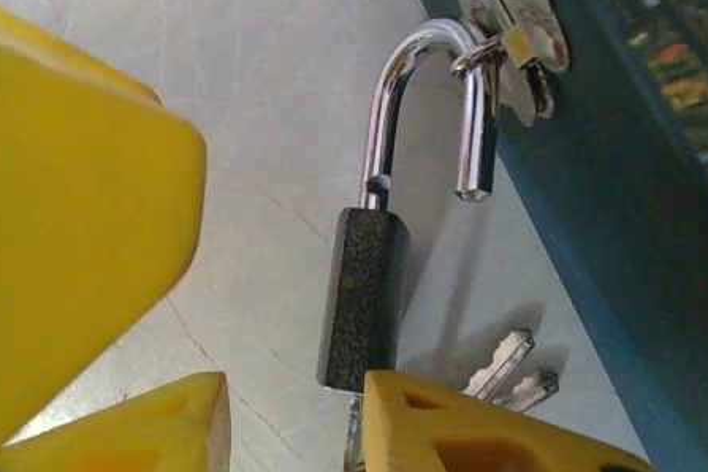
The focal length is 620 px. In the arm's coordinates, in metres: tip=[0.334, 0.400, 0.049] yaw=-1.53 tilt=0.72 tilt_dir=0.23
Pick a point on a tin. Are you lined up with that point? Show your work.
Tin: pixel (673, 29)
Spot straight below the gripper: (321, 387)
Error right in the picture: about 0.039 m
Error up in the picture: about 0.035 m
Picture right, in the arm's axes = (cos(yaw), sin(yaw)) = (cos(-1.53), sin(-1.53)) = (0.041, -0.999)
Picture up, in the arm's axes = (-sin(yaw), cos(yaw)) = (0.999, 0.041)
Move = error right * picture right + error up * picture up = 0.039 * (0.041, -0.999) + 0.035 * (0.999, 0.041) = (0.037, -0.038) m
Goal = tip + move = (0.334, 0.400) + (0.037, -0.038) = (0.371, 0.362) m
Length of the move = sqrt(0.037^2 + (-0.038)^2) = 0.053 m
Lined up (within 0.02 m)? 0.053 >= 0.02, so no
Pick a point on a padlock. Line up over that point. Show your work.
Padlock: pixel (360, 298)
Spot straight below the gripper: (321, 387)
Error right in the picture: about 0.010 m
Error up in the picture: about 0.017 m
Picture right, in the arm's axes = (cos(yaw), sin(yaw)) = (cos(-1.53), sin(-1.53)) = (0.041, -0.999)
Picture up, in the arm's axes = (-sin(yaw), cos(yaw)) = (0.999, 0.041)
Move = error right * picture right + error up * picture up = 0.010 * (0.041, -0.999) + 0.017 * (0.999, 0.041) = (0.017, -0.009) m
Goal = tip + move = (0.334, 0.400) + (0.017, -0.009) = (0.351, 0.391) m
Length of the move = sqrt(0.017^2 + (-0.009)^2) = 0.019 m
Lined up already (within 0.02 m)? 0.019 < 0.02, so yes
